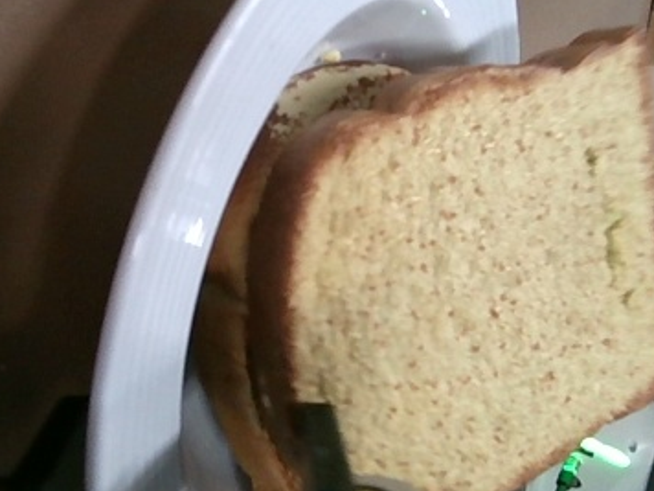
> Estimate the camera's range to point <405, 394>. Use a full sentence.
The z-distance from the camera to point <405, 394> is 7.1 in.
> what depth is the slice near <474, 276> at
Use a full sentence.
The slice near <474, 276> lies at roughly 7.5 in from the camera.
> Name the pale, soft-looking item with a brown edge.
It is a slice of bread.
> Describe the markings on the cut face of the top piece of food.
It is dotted with many small brown specks.
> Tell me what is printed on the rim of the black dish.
The dish is white rather than black, and no print is visible on its rim.
